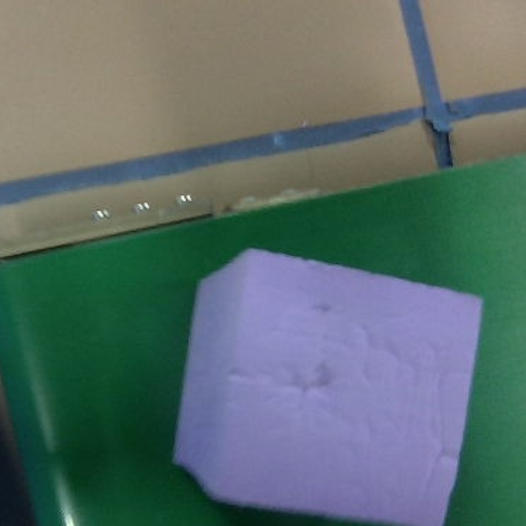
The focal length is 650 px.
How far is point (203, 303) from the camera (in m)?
0.204
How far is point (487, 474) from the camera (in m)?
0.220
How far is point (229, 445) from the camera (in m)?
0.169
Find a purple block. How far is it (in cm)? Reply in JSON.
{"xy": [331, 371], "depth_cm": 17.2}
